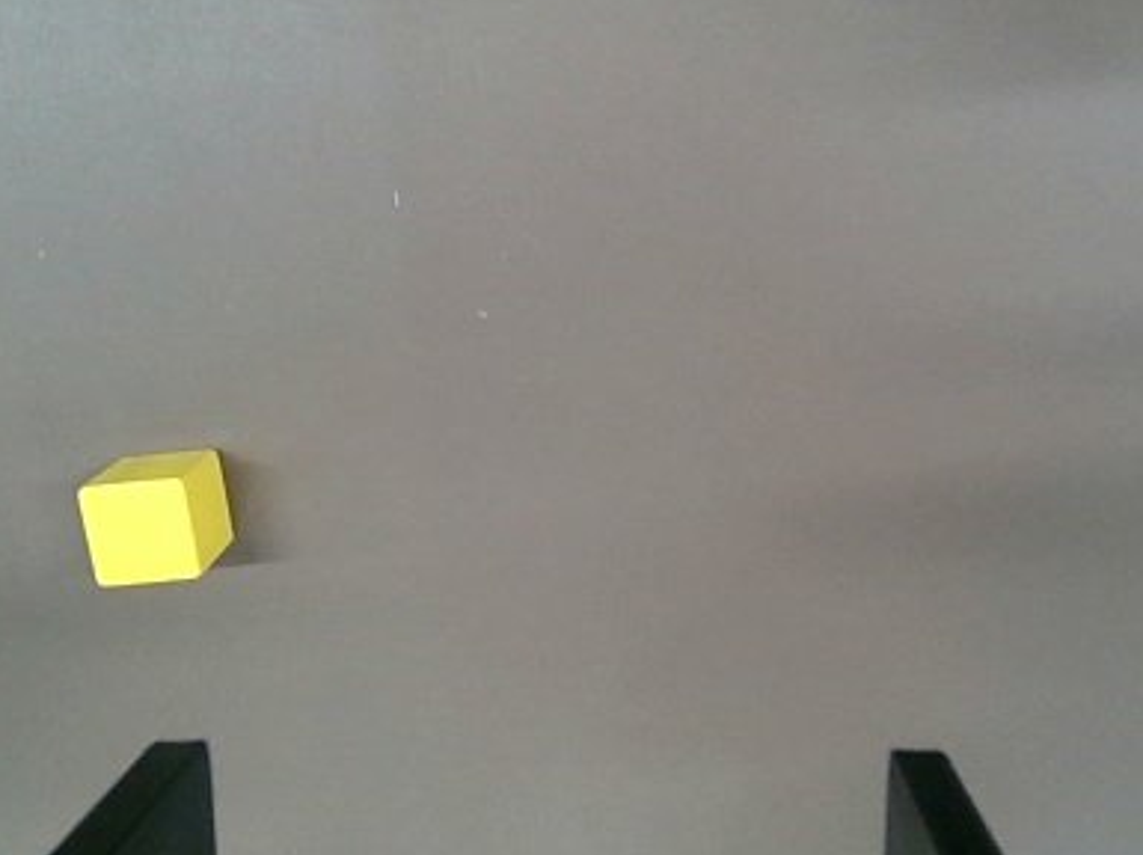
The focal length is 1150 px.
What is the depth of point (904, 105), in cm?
53.1
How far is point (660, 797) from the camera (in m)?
0.604
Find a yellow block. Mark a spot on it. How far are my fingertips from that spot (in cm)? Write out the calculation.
Where the fingertips would meet: at (561, 779), depth ≈ 16.4 cm
Yellow block: at (158, 521), depth ≈ 51.7 cm
Ahead = object depth − fingertip depth = 51.7 − 16.4 = 35.3 cm
Right of the fingertips ≈ -20.5 cm
Down from the fingertips ≈ 1.3 cm
Total distance = √(ahead² + right² + down²) = √(35.3² + (-20.5)² + 1.3²) = 40.8 cm
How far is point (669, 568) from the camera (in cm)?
57.8
